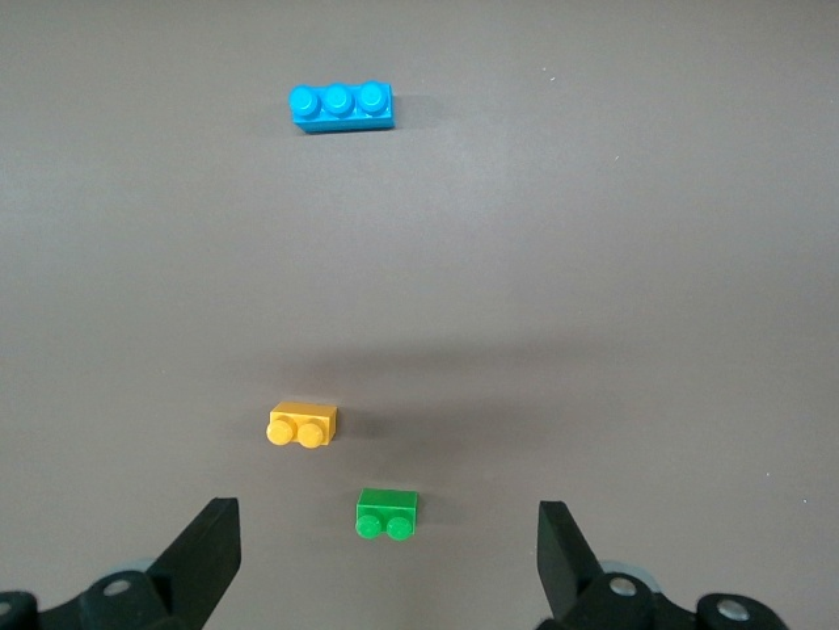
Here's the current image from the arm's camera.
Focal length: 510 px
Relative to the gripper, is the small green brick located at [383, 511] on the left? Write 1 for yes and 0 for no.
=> 1
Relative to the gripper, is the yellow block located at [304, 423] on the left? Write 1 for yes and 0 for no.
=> 1
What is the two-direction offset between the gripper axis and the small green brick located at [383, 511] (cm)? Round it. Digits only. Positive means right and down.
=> -3, 17
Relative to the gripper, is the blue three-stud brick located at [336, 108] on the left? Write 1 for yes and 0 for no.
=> 1
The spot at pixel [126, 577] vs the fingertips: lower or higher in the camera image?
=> lower
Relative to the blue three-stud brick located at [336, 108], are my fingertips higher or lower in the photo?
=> lower
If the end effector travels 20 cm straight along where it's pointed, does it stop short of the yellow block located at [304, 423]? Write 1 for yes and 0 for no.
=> 1
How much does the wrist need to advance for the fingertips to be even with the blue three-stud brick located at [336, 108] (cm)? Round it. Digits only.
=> 32
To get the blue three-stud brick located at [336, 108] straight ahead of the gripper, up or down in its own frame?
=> up
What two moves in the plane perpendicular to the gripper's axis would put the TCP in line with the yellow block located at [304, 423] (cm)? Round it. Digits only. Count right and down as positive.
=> -11, 7
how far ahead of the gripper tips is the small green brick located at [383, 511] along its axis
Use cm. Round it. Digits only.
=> 35
